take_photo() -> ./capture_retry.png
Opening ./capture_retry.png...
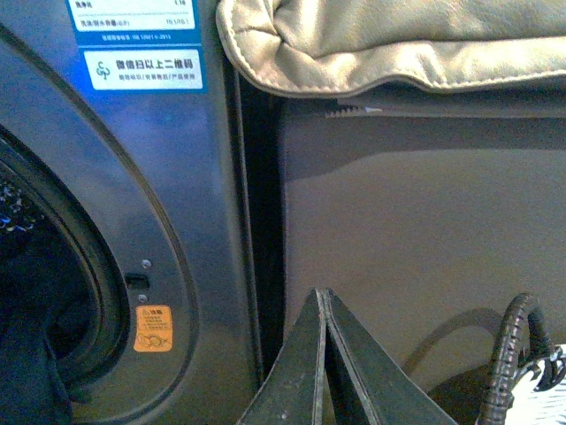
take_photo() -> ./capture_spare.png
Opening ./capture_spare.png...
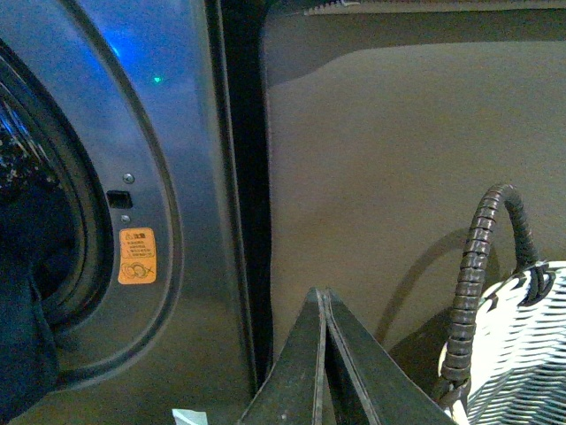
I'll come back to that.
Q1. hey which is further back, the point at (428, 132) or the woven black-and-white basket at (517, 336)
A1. woven black-and-white basket at (517, 336)

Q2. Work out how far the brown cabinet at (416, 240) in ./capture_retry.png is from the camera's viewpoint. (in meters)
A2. 0.261

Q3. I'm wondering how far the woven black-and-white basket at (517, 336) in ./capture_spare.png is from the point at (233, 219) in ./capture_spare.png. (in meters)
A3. 0.256

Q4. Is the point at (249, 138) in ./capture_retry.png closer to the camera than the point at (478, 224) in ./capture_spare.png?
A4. no

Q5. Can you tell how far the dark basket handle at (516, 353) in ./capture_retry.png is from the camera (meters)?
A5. 0.183

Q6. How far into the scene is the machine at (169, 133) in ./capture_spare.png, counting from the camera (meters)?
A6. 0.249

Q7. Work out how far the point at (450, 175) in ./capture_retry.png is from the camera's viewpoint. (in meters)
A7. 0.233

